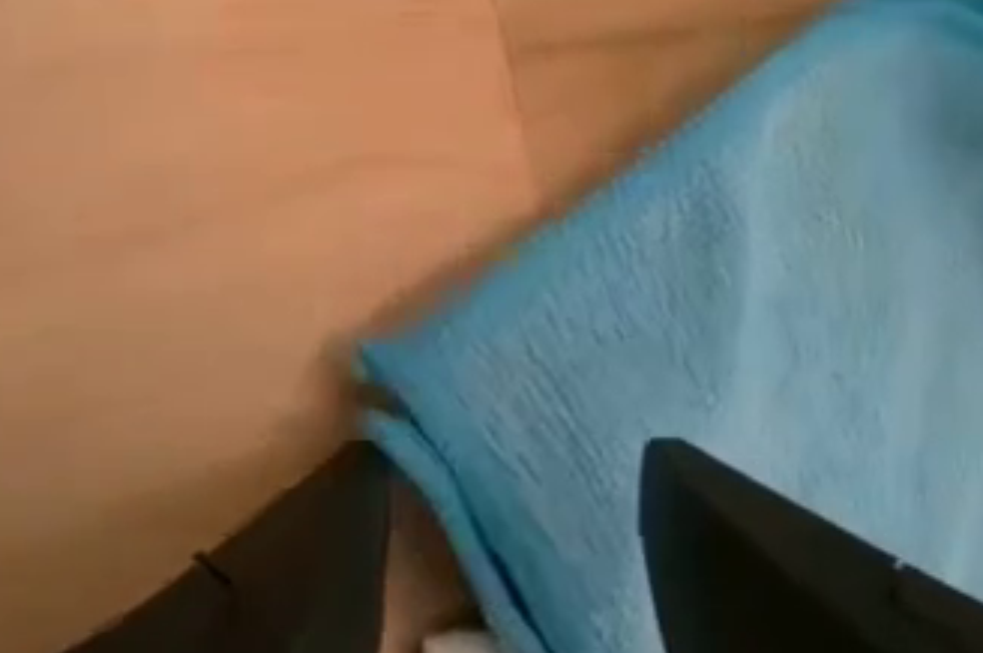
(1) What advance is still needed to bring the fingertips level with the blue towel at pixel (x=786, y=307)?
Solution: 4.2 cm
